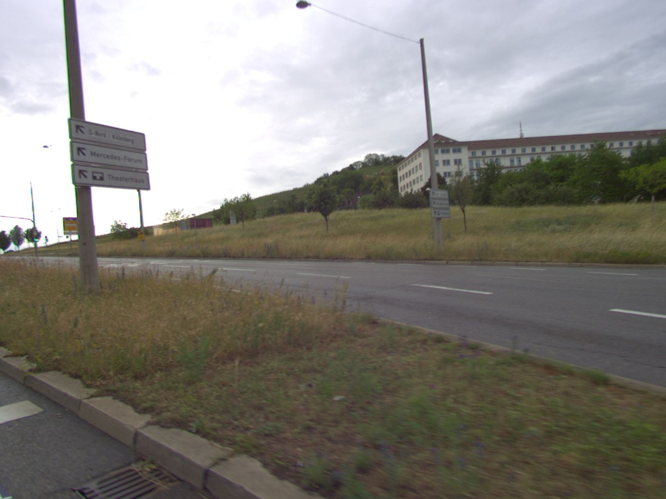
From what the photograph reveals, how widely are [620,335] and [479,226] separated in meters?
32.2

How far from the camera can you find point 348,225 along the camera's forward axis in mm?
48828

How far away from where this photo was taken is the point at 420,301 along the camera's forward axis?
9.38m

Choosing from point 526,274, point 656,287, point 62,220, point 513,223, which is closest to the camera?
point 656,287

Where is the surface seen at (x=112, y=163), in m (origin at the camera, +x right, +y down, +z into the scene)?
(-5.53, -2.09, 10.60)

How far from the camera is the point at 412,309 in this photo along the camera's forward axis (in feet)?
27.5

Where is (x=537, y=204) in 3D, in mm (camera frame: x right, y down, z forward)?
(24108, -5191, 52494)

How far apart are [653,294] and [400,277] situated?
21.2ft

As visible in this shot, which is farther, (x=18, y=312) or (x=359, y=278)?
(x=359, y=278)

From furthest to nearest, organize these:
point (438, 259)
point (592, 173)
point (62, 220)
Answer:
point (592, 173)
point (62, 220)
point (438, 259)

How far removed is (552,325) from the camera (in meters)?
6.72

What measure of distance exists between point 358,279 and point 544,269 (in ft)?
23.6

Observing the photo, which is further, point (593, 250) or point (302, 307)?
point (593, 250)

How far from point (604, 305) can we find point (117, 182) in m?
11.0

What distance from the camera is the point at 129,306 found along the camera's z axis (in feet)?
25.4

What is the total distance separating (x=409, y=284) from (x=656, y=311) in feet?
18.7

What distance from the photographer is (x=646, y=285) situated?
35.4 ft

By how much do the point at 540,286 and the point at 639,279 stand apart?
3601 mm

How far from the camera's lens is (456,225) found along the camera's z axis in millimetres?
40616

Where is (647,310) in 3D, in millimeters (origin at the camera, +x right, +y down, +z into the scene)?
(5218, 988, 7495)

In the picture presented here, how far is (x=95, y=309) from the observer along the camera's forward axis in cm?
789

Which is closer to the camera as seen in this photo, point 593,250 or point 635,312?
point 635,312

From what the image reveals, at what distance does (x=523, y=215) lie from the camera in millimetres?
43910
